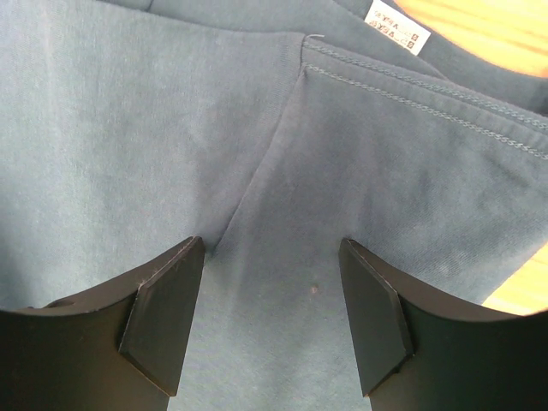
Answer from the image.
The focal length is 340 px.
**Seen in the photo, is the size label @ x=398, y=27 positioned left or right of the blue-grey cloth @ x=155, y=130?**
right

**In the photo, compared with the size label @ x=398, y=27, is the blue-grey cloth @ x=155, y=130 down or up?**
down

